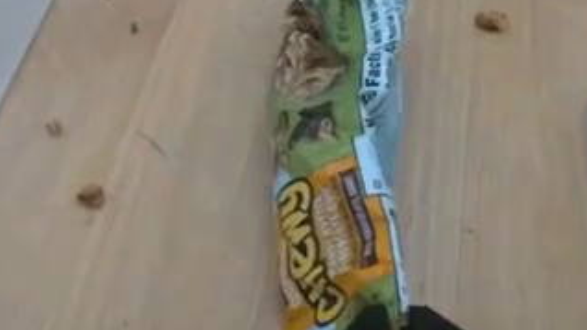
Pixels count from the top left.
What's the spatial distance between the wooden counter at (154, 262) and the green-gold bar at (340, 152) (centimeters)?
5.3 cm
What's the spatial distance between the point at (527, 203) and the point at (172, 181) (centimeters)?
9.5 cm
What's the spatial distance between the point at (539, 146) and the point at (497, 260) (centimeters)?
4.1 cm
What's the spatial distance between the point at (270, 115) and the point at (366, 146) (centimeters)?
4.6 cm
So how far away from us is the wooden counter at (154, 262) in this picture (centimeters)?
14.7 cm
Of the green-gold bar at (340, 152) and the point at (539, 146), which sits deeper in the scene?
The point at (539, 146)
